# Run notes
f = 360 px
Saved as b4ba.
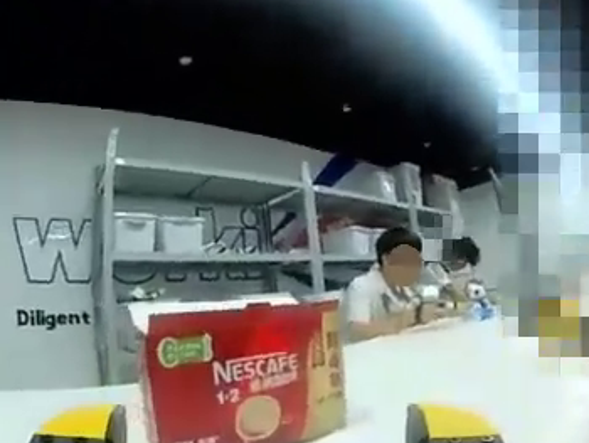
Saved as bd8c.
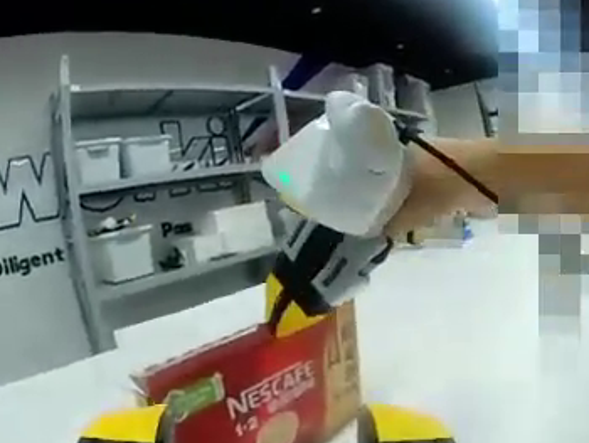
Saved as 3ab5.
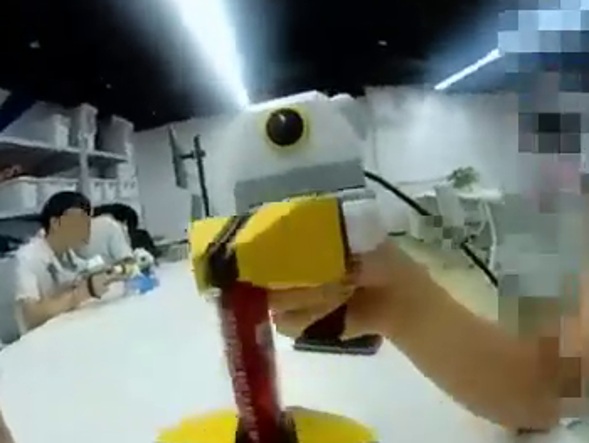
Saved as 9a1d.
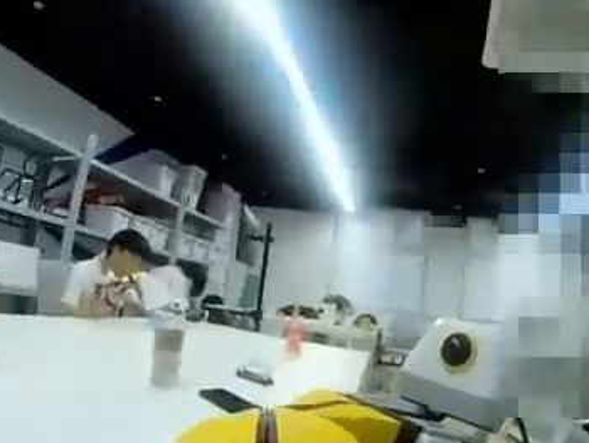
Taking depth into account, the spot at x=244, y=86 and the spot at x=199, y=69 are 0.43 m apart.
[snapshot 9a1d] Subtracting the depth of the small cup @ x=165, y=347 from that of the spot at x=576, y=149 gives 1.78 m.
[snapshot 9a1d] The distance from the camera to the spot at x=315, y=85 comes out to 2.79 m.
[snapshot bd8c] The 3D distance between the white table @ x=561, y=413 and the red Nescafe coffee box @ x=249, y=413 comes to 0.35 m.
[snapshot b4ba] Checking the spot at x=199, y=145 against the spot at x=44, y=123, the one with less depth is the spot at x=44, y=123.
